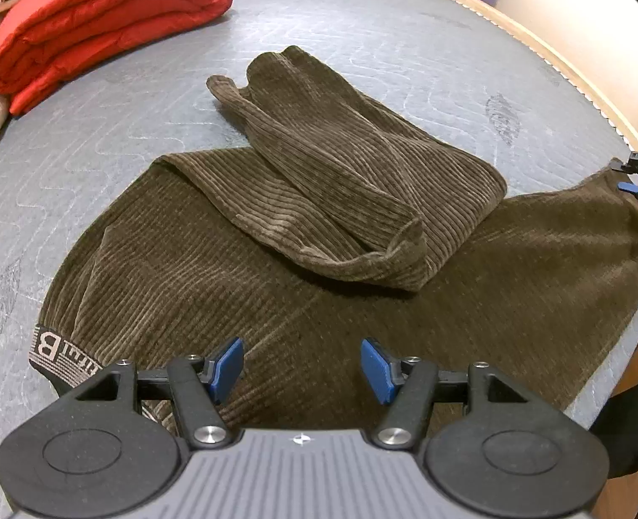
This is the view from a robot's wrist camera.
What's the depth of the spot at pixel (226, 286) in this frame?
261 mm
Less than 200 mm between the lens and the spot at pixel (226, 255)?
no
distance from camera to the spot at pixel (382, 56)?
491 mm
How far is the spot at pixel (127, 129) from the spot at pixel (356, 338)?
411 mm
how about the spot at pixel (371, 207), is it farther than 500 mm from the camera
no
Based on this photo, what's the distance between the spot at pixel (226, 255) and the spot at pixel (226, 286)?
31 mm
Which one is less deep in the scene, the spot at pixel (356, 338) or the spot at pixel (127, 129)?
the spot at pixel (356, 338)
